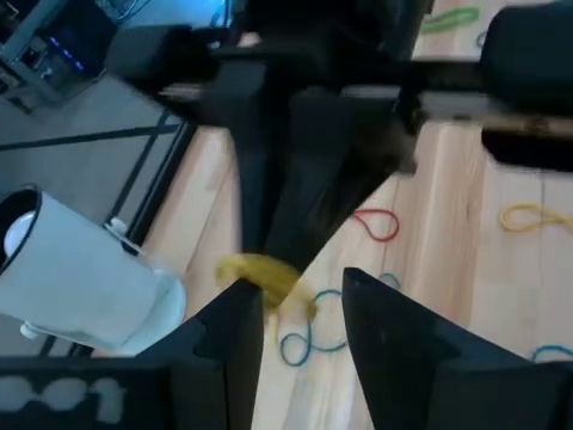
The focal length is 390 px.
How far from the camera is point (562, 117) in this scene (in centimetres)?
10.6

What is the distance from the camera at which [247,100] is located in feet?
0.420

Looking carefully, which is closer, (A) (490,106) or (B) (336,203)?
(A) (490,106)

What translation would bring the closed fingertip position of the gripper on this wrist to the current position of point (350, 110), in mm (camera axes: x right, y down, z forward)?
(13, -51, 4)

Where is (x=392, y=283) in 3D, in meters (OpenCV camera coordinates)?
(0.093, 0.061, 0.346)

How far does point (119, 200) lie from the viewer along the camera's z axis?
210.8 cm

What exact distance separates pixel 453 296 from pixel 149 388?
32.4 cm

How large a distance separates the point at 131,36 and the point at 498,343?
30.7 centimetres

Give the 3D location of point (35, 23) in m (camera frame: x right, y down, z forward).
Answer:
(-1.885, -1.437, 2.807)

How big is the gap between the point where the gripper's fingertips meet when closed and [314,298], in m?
0.268

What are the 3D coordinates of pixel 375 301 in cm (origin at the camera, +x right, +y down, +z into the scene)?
(1.9, 1.9, 8.4)

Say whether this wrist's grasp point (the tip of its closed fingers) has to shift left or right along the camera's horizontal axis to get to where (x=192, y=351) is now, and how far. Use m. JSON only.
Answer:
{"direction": "left", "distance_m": 0.021}

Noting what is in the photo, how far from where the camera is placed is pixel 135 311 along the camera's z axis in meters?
0.379

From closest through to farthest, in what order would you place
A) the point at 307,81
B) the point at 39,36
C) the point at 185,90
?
the point at 307,81, the point at 185,90, the point at 39,36

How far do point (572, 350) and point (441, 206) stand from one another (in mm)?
148

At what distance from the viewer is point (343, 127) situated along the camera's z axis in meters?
0.117

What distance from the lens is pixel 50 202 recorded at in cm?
31.7

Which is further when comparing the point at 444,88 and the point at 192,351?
the point at 444,88

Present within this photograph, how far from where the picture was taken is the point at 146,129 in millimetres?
2375

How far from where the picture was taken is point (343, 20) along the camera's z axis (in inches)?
4.95

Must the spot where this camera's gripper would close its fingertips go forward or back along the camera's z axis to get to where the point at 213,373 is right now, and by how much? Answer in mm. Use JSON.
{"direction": "back", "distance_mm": 57}

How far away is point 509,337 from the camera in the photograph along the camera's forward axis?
28.7cm

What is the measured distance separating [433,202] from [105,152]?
2.500 m

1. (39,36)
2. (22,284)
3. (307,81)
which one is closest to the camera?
(307,81)

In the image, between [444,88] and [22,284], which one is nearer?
[444,88]

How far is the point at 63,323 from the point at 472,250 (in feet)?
1.189

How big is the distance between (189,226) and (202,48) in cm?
35.7
